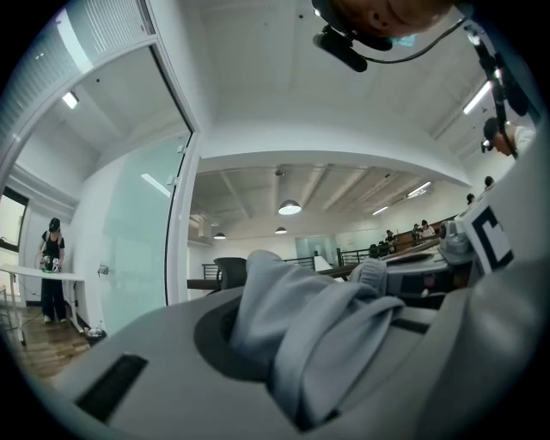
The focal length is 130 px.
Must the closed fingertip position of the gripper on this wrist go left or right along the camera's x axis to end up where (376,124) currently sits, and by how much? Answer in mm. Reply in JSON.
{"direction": "right", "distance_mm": 1636}

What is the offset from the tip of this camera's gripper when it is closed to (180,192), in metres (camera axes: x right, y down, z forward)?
(-0.708, -0.267, 0.732)

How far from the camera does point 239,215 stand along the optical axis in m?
6.328

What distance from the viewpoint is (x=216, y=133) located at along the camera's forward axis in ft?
4.245

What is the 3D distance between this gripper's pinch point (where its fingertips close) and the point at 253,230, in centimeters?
651.4

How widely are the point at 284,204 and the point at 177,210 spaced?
2205mm

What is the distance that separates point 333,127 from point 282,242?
18.461 ft

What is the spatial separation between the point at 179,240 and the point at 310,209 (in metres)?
6.712

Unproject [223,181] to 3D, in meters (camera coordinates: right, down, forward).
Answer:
(-1.512, -1.169, 3.685)

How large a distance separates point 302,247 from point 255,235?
2.479 metres

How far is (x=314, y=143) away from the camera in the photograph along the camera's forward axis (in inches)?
48.60

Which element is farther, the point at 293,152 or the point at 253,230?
the point at 253,230

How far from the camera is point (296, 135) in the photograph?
127.5cm

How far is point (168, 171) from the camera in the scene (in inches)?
33.18

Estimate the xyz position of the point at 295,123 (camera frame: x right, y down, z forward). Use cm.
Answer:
(25.8, -118.0, 134.7)

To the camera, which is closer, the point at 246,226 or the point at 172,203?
the point at 172,203

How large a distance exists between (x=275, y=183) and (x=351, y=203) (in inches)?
174.22

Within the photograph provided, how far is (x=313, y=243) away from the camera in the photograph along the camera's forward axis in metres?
6.655

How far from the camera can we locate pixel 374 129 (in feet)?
4.600

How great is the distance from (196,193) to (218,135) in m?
3.411

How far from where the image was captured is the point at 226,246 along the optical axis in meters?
6.313

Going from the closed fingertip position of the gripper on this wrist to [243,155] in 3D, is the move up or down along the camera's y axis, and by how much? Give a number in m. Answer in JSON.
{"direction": "up", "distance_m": 0.704}

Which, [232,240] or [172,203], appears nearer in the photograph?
[172,203]

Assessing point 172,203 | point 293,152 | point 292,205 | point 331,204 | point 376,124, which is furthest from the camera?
point 331,204

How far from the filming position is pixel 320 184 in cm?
470.6

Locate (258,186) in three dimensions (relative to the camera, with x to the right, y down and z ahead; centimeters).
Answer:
(-53.3, -116.8, 429.4)

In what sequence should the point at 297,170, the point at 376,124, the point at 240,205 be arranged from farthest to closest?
the point at 240,205
the point at 297,170
the point at 376,124
